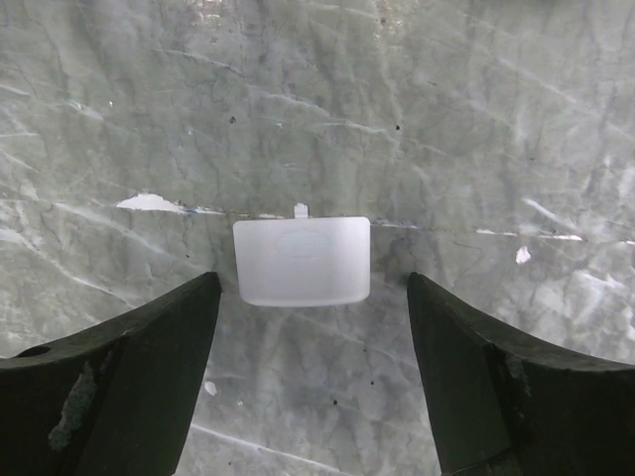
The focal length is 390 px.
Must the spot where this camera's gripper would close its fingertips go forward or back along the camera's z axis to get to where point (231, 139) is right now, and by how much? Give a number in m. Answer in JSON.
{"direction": "back", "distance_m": 0.019}

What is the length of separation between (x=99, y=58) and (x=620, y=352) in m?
0.230

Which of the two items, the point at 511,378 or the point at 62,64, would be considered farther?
the point at 62,64

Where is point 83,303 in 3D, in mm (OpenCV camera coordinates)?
(-97, 27, 156)

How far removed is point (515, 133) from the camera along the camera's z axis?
130 mm

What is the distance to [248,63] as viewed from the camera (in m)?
0.121

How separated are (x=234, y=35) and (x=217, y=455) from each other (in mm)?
187

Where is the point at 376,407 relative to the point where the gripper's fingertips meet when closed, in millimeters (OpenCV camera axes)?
(29, 60, 30)

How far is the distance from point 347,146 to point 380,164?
1.3cm

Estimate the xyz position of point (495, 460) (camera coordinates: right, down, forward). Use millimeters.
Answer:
(33, 44, 75)

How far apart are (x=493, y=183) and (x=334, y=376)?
10.3cm

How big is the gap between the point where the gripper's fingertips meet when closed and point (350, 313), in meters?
0.023

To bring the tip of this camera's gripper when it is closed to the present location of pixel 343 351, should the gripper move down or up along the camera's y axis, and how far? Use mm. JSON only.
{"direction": "down", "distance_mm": 31}

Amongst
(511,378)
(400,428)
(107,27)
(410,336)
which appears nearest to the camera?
(511,378)

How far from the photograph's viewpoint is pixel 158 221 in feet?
0.465

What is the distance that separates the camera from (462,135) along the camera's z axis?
130 mm

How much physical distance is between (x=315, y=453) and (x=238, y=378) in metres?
0.059

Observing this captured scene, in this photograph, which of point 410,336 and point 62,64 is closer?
point 62,64

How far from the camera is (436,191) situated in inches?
5.44

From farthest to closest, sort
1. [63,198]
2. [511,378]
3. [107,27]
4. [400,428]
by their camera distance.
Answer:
1. [400,428]
2. [63,198]
3. [107,27]
4. [511,378]

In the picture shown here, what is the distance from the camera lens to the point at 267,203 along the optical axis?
0.140 meters

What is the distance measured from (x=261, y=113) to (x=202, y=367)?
0.288 feet

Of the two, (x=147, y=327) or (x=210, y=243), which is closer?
(x=147, y=327)

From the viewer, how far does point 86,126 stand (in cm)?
12.8

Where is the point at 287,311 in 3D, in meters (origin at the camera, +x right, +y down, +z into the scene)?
(-0.015, 0.031, 0.158)

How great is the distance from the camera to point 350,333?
162 millimetres

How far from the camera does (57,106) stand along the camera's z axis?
0.412ft
